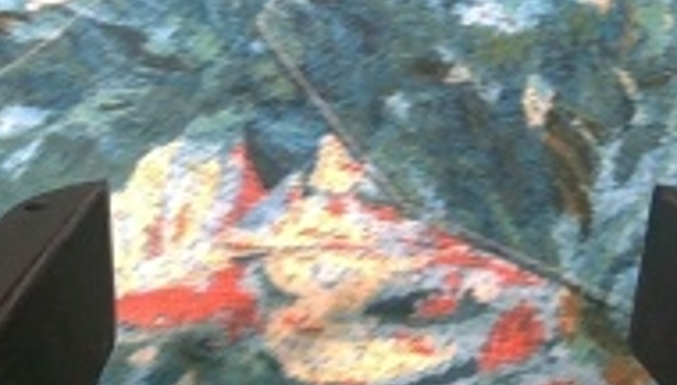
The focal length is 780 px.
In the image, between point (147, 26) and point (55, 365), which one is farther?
point (147, 26)

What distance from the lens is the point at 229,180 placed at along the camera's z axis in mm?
137

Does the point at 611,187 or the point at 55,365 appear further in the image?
the point at 611,187

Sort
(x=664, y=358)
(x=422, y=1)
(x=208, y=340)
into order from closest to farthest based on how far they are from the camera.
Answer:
(x=664, y=358), (x=208, y=340), (x=422, y=1)

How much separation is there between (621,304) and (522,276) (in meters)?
0.015

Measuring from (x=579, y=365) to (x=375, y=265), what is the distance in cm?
3.4

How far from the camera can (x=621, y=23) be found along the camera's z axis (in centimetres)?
14.4

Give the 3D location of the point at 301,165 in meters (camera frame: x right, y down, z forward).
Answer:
(-0.007, -0.005, 0.138)

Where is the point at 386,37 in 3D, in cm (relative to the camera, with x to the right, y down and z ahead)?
(0.9, -3.0, 14.8)

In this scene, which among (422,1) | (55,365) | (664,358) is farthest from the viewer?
(422,1)

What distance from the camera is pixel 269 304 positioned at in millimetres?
126

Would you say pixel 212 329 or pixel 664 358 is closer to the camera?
pixel 664 358

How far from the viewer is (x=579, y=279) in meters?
0.124

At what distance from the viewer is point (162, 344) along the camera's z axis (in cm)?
12.5

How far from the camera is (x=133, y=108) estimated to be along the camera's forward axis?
5.75 inches

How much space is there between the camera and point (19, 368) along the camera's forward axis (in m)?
0.069

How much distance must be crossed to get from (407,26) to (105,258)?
0.081m

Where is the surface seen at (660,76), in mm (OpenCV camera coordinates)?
(56, -20, 138)

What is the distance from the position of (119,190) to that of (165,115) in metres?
0.017

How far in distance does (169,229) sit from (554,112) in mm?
70

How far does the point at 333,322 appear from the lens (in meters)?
0.124

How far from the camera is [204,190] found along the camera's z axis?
0.448 feet

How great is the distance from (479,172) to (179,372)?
2.35 inches
